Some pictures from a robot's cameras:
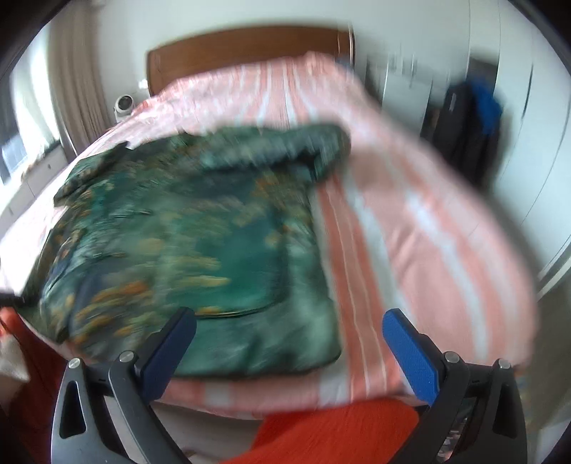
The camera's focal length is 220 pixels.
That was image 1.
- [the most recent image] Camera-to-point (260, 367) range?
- Somewhere near 6.4 inches.
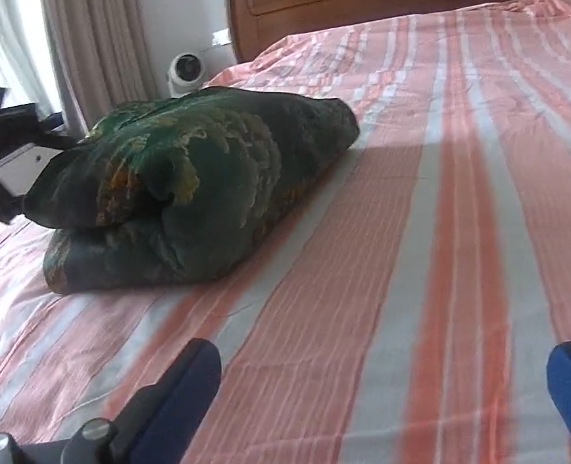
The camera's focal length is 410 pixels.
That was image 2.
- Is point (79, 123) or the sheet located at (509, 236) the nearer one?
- The sheet located at (509, 236) is nearer the lens.
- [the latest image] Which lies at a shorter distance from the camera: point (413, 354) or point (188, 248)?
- The nearer one is point (413, 354).
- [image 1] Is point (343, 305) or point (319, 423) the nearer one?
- Closer: point (319, 423)
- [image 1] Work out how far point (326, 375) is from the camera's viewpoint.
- Estimated at 7.6 inches.
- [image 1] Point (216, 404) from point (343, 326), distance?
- Close to 6.5 inches.
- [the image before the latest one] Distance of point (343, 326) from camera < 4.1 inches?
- no
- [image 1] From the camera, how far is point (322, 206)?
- It's about 13.1 inches away.
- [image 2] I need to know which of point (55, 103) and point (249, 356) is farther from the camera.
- Point (55, 103), it's more distant.
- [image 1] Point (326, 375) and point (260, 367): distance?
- Just about 3.0 inches.
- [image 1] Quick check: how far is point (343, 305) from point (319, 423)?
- Approximately 5.4 inches.
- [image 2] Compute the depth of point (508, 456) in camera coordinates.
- Around 5.6 inches.
